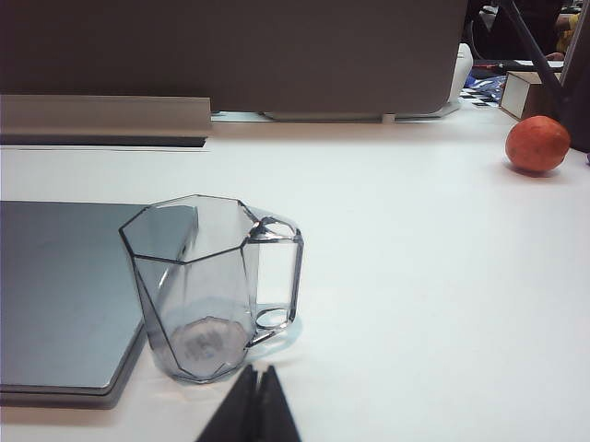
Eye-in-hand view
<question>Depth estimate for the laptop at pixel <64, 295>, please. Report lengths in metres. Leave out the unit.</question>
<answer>0.318</answer>
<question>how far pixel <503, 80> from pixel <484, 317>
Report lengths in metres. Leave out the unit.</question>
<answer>0.852</answer>
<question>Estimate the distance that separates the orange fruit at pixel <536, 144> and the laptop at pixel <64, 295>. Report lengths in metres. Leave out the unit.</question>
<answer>0.577</answer>
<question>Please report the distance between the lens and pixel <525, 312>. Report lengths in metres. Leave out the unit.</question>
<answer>0.342</answer>
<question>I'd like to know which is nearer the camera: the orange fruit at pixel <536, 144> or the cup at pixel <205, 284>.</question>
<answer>cup</answer>
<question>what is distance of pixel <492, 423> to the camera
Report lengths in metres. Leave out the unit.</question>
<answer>0.254</answer>
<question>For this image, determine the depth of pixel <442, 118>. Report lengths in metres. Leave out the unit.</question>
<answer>0.830</answer>
